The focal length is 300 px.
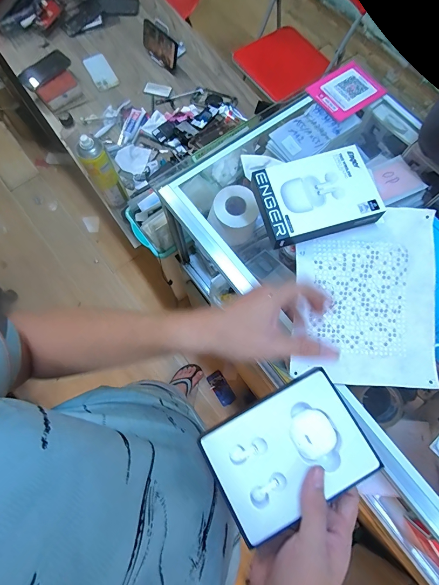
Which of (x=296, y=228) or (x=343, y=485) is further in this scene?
(x=296, y=228)

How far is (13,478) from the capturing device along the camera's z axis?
176 mm

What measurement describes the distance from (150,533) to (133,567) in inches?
1.00

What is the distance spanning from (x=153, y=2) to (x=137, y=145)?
23.32 inches

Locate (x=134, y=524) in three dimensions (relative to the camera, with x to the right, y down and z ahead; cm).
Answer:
(-6.3, 17.3, 22.5)

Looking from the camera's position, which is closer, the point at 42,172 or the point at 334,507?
the point at 334,507

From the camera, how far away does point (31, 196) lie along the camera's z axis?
1672 millimetres

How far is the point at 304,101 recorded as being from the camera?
56.9 cm

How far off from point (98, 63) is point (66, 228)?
896 mm

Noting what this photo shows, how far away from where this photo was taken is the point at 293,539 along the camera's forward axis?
27.5 centimetres

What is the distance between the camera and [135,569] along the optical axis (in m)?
0.21

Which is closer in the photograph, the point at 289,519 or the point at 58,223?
the point at 289,519

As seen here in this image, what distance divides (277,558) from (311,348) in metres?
0.20

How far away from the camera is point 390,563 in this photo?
0.82 m

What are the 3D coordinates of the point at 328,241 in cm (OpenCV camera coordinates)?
(15.9, -7.4, 44.2)

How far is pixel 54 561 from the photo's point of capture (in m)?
0.17

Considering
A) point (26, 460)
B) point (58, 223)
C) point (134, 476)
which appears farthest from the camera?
point (58, 223)

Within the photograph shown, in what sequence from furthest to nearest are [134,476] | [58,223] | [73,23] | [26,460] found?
[58,223] > [73,23] > [134,476] > [26,460]

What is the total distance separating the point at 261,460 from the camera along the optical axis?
1.008 ft

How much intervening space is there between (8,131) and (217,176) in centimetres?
165.0

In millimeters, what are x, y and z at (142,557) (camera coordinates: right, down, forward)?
(-56, 192, 218)

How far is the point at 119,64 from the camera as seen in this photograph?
981 millimetres

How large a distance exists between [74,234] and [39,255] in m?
0.21
